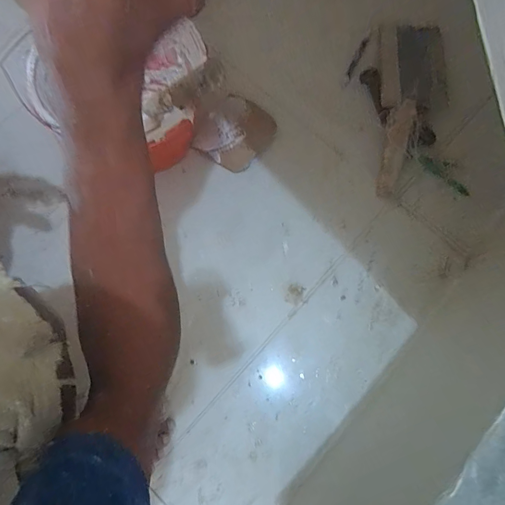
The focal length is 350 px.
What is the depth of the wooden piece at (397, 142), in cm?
61.9
